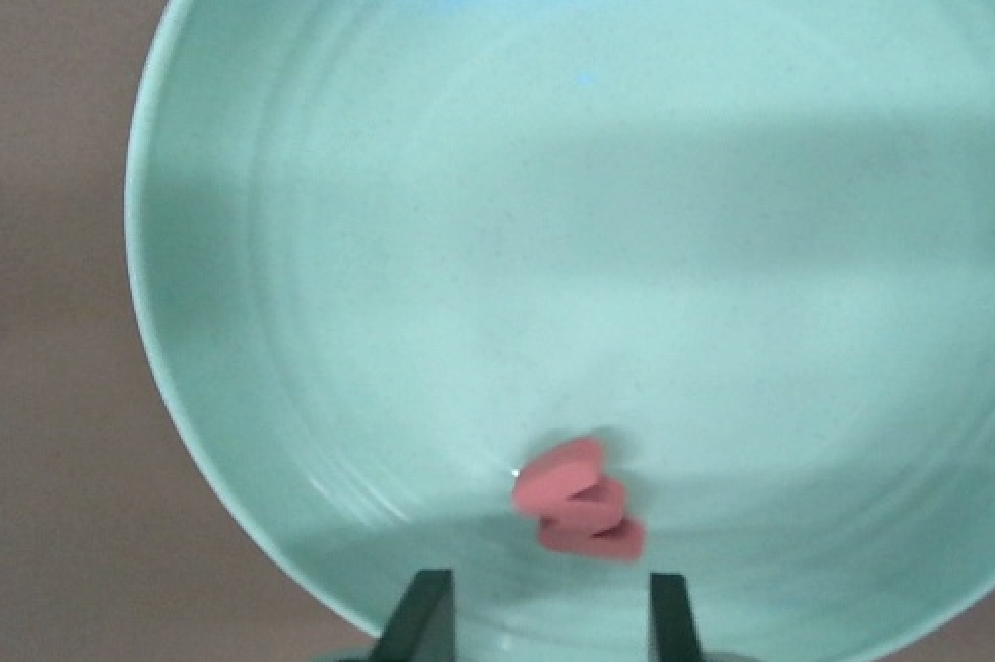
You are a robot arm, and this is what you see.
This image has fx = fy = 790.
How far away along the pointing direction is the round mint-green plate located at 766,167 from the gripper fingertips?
0.6 cm
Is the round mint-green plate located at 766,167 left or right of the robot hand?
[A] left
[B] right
[B] right
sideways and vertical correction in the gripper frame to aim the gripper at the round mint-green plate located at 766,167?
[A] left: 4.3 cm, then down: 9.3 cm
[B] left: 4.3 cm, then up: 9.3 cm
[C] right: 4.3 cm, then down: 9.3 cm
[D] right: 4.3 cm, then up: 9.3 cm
[D] right: 4.3 cm, then up: 9.3 cm
